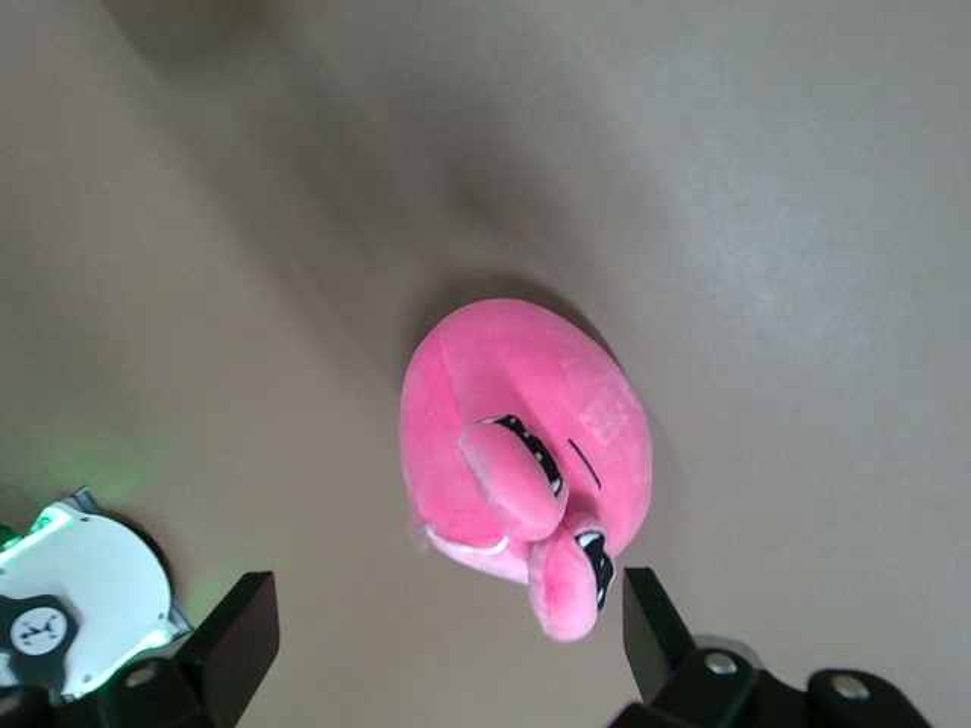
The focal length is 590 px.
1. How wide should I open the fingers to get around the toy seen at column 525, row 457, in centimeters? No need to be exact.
approximately 17 centimeters
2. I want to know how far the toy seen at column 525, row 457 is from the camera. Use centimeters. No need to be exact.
approximately 26 centimeters
